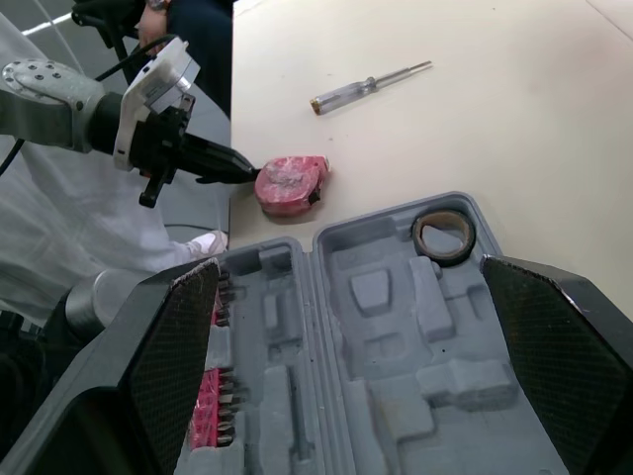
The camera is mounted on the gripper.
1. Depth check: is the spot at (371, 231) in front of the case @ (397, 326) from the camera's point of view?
No.
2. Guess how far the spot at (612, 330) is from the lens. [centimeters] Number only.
6.2
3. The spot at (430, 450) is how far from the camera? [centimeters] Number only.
20.6
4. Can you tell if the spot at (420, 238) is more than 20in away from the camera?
No.
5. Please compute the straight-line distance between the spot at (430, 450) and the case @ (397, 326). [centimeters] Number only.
7.3
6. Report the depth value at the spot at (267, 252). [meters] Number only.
0.295
